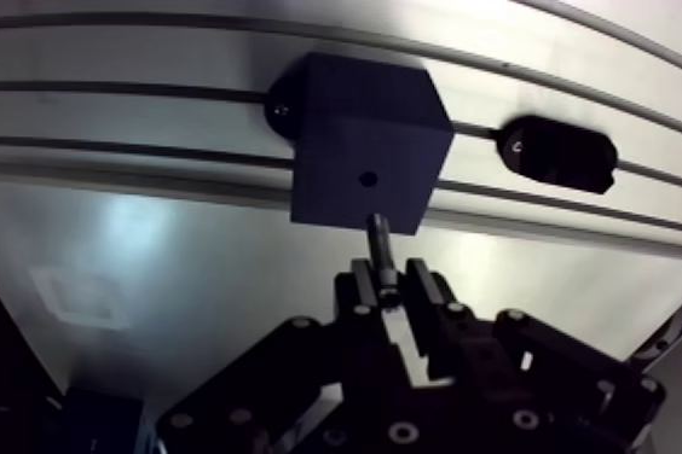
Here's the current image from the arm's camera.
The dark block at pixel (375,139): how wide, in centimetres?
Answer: 7.5cm.
